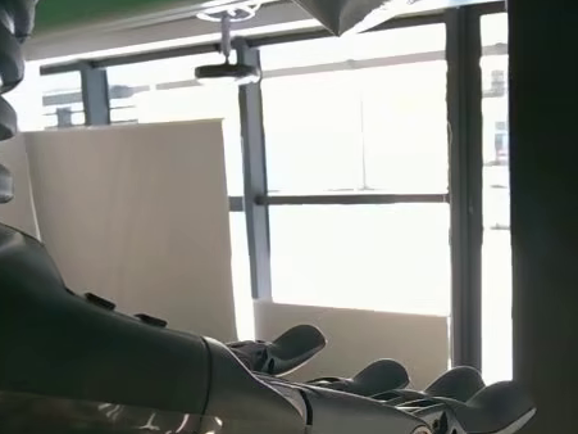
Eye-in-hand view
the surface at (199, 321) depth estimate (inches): 158.7
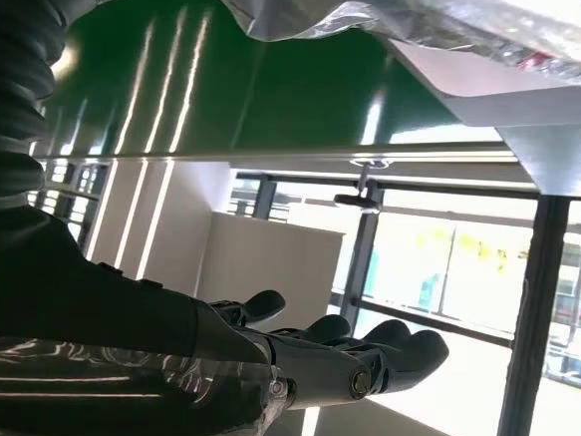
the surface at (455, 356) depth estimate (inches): 120.8
